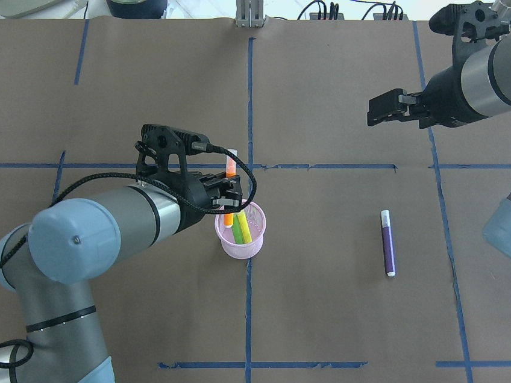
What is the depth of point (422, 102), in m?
0.535
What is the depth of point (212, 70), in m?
0.984
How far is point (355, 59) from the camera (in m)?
0.997
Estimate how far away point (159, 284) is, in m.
0.808
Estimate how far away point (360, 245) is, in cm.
83.7
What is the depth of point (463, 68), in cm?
47.1
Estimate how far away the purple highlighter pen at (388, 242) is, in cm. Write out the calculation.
Endpoints: (386, 209), (391, 276)
Real size: about 13.6 cm
Size in the image = sqrt((391 - 386)^2 + (276 - 209)^2) = 67 px
Focal length: about 420 px
Distance = focal length * real size / size in the image = 420 * 13.6 / 67 = 85.3 cm
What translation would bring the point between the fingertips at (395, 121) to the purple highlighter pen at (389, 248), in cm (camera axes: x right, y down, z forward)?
4.5, 21.0, 17.5
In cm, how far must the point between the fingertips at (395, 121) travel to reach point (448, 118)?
14.1
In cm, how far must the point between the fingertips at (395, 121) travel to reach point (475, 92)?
19.7
